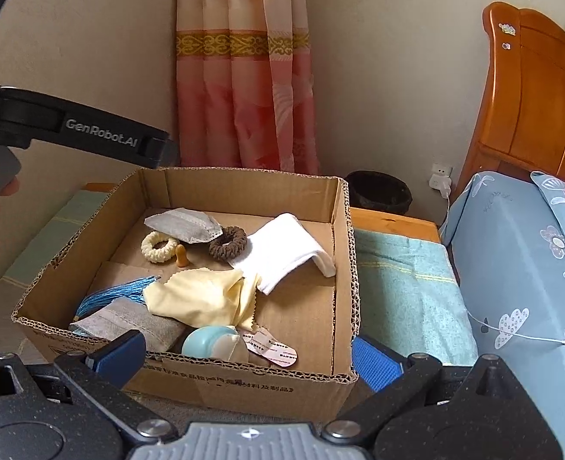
[request] Does the open brown cardboard box at [191, 378] lie farther from the camera than the spot at pixel [247, 132]?
1. Yes
2. No
[reply] 2
[request] Where along the depth axis is the spot at pixel [159, 6], counting from the camera?
1. 1692 mm
2. 574 mm
3. 986 mm
[reply] 2
[request] Where along the depth axis is the spot at pixel [159, 208], counting from the camera?
1. 636 mm
2. 1000 mm
3. 1574 mm
4. 404 mm
[reply] 4
[request] Is the spot at pixel [429, 183] at a shallower depth than the spot at pixel [7, 382]?
1. No
2. Yes
[reply] 1
[request] The spot at pixel [365, 123] vs the spot at pixel [518, 342], which is nearer the lens?
1. the spot at pixel [365, 123]
2. the spot at pixel [518, 342]
[reply] 2
[request] What's the distance between the open brown cardboard box at [191, 378] and the spot at pixel [518, 342]?
1. 701 mm
2. 1390 mm
[reply] 1
